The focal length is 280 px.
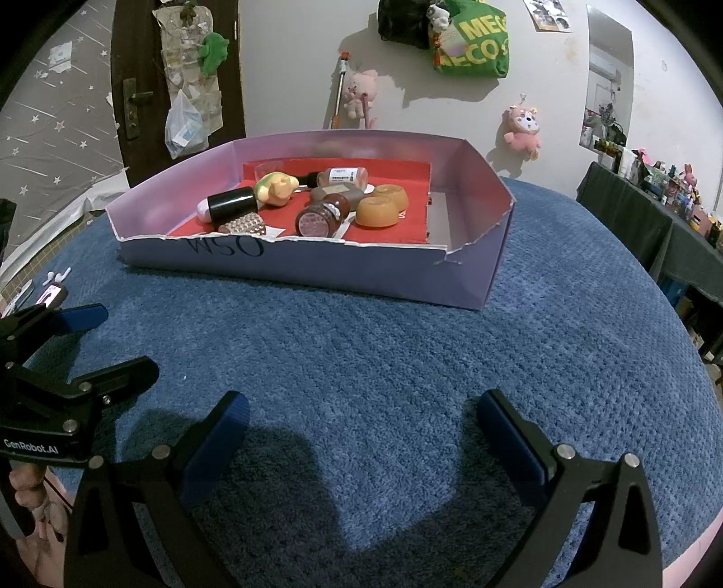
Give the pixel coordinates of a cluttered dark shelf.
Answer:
(655, 203)

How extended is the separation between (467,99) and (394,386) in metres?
1.35

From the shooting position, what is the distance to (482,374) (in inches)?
4.78

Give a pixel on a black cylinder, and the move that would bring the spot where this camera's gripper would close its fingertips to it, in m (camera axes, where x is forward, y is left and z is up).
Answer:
(232, 203), offset (0.087, 0.117, 0.136)

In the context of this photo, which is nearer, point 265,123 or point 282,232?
point 282,232

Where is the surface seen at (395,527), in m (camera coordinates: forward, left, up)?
(0.075, -0.012, -0.075)

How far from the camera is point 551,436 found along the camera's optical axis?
0.309ft

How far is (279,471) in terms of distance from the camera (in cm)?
9.1

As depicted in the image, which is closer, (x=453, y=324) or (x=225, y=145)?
(x=453, y=324)

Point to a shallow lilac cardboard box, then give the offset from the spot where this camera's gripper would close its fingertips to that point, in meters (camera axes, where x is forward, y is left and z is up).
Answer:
[362,276], offset (0.021, 0.001, 0.057)

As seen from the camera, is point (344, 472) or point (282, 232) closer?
point (344, 472)

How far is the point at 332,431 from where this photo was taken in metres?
0.10

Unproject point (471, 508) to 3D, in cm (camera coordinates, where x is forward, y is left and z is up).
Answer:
(7.8, -4.1, -7.2)

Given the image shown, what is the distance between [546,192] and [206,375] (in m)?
0.52

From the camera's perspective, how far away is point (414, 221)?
227 mm

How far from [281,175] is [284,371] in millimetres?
212

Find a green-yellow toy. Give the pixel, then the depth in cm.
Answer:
[275, 187], 24.2 cm

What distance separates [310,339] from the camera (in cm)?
13.9

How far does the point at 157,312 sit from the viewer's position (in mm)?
155

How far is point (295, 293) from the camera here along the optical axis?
0.16m

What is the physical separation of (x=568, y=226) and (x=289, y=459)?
367 mm
